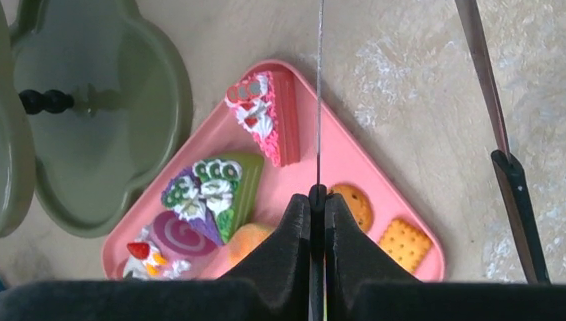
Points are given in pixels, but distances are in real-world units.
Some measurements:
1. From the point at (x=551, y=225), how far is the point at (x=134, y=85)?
They're about 36.6 cm apart.
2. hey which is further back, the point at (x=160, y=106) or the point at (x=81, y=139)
I think the point at (x=81, y=139).
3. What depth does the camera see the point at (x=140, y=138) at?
Maybe 42.8 cm.
